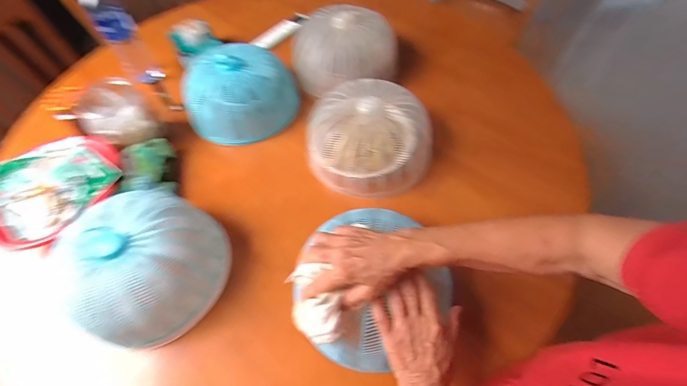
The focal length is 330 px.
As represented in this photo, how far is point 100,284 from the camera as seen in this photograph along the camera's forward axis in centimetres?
44.0

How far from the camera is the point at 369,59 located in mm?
715

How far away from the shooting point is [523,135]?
0.689 m

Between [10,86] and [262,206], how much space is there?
2.906 feet

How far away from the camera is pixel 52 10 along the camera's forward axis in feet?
3.189

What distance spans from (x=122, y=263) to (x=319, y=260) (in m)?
0.276

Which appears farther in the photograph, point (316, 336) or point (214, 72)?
point (214, 72)

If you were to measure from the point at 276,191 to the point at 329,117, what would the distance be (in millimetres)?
181

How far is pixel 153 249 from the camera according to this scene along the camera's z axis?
0.465 m

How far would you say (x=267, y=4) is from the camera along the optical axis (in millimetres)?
1007

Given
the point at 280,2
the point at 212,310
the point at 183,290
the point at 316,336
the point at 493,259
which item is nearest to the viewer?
the point at 493,259

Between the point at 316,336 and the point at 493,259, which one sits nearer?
the point at 493,259

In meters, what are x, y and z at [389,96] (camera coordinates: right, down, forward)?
(0.084, -0.177, 0.607)

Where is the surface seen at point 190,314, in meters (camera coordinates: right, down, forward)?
(-0.225, 0.179, 0.486)

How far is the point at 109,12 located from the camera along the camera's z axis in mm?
703

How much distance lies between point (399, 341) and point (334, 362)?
137mm

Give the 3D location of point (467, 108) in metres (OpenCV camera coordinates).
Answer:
(0.268, -0.182, 0.711)

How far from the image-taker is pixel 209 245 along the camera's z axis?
523 millimetres

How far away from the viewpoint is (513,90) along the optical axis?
712 millimetres

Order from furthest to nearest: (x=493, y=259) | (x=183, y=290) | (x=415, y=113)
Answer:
(x=415, y=113), (x=183, y=290), (x=493, y=259)

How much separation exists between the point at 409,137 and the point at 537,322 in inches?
13.46

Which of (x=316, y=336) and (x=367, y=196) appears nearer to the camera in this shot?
(x=316, y=336)

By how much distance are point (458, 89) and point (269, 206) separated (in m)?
0.482
